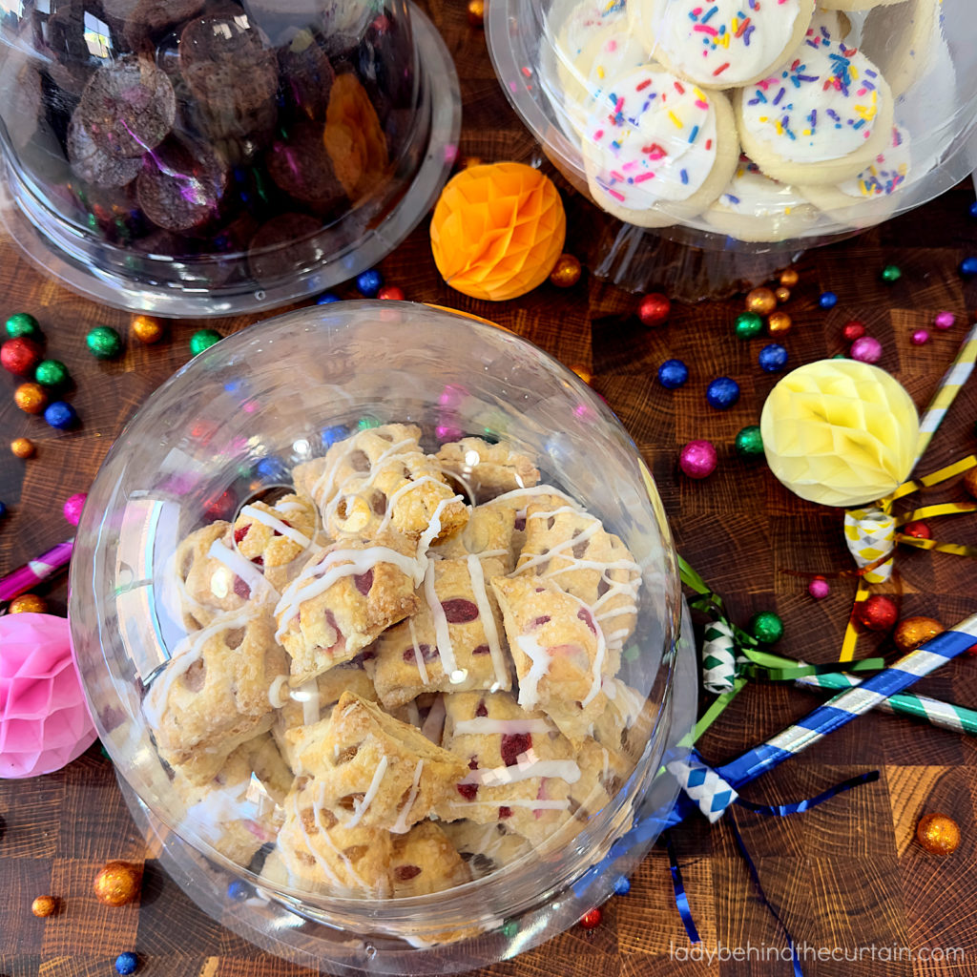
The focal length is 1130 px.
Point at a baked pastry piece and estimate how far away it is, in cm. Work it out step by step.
Position in the image: (374, 766)
Opposite edges: (290, 733), (445, 796)
Size in the image = sqrt((445 - 290)^2 + (796 - 733)^2) = 167 px
Physical size: about 4.6 cm
Depth = focal length * physical size / size in the image = 1130 * 4.6 / 167 = 31.1 cm
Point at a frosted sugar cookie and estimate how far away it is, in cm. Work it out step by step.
Position in the image: (816, 113)
Opposite edges: (758, 163), (870, 64)
Size in the image = sqrt((870 - 758)^2 + (163 - 64)^2) = 149 px
Physical size: about 4.9 cm
Depth = focal length * physical size / size in the image = 1130 * 4.9 / 149 = 37.2 cm
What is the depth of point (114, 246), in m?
0.418
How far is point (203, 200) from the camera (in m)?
0.391
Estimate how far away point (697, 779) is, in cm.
37.2
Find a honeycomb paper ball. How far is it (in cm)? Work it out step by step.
Position in the image: (841, 432)
Opposite edges: (760, 418), (914, 446)
Size in the image = sqrt((914 - 760)^2 + (446 - 418)^2) = 157 px
Physical size: about 5.4 cm
Depth = focal length * physical size / size in the image = 1130 * 5.4 / 157 = 38.9 cm
